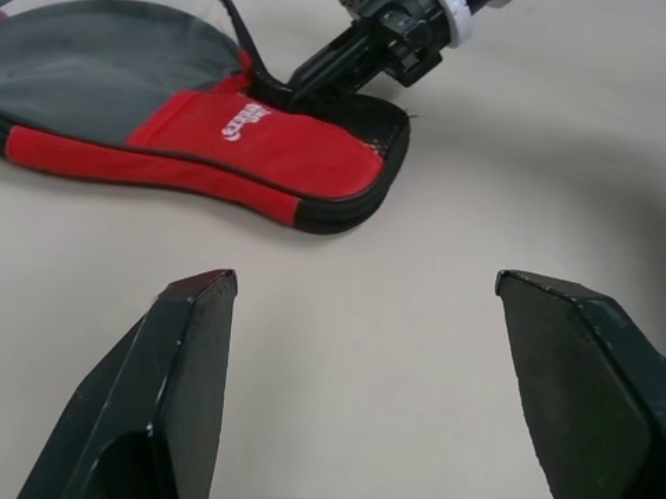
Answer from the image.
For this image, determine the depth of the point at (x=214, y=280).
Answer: about 89 millimetres
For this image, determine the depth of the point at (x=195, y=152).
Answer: about 264 millimetres
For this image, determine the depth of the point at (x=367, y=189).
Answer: about 262 millimetres
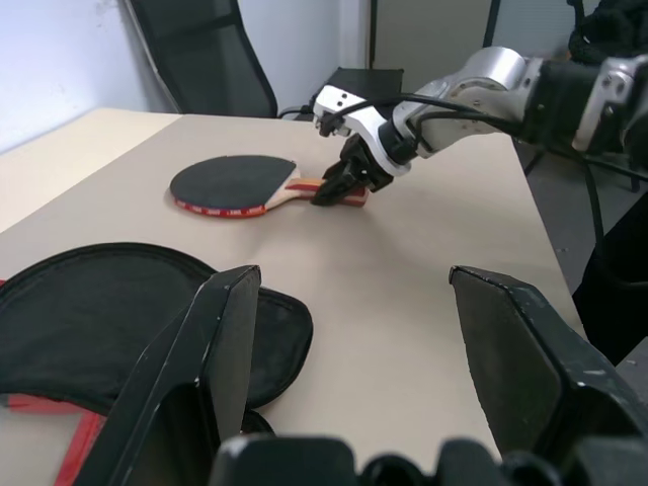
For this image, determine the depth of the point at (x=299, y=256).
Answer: about 384 millimetres
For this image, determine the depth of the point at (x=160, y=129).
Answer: about 672 millimetres
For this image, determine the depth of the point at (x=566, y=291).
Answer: about 339 millimetres
